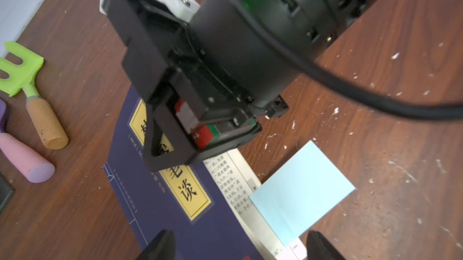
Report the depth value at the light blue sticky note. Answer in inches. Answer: 7.0 in
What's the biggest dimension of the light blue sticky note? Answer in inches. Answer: 3.2 in
